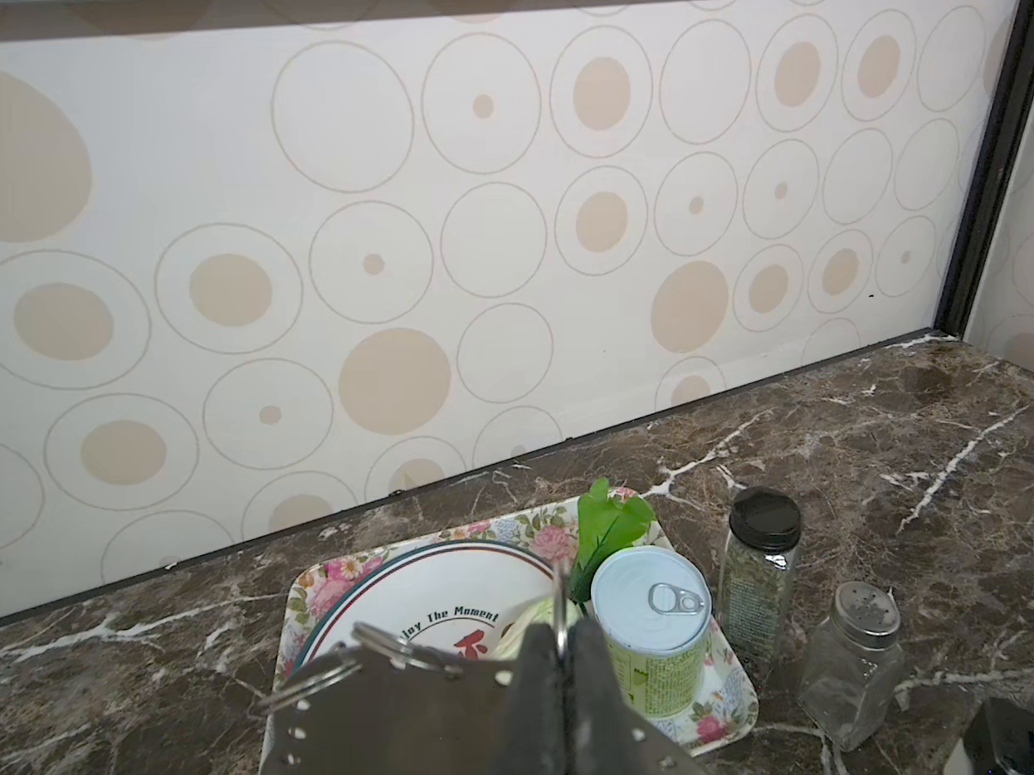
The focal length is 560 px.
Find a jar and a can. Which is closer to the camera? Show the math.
Jar: pixel (855, 666), depth ≈ 30.6 cm
Can: pixel (651, 591), depth ≈ 35.7 cm
Comparison: 30.6 < 35.7
Closer to the camera: jar
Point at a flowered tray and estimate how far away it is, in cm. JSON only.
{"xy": [540, 528], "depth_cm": 47.7}
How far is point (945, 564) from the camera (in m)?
0.438
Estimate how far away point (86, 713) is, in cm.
37.6
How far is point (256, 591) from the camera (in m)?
0.453
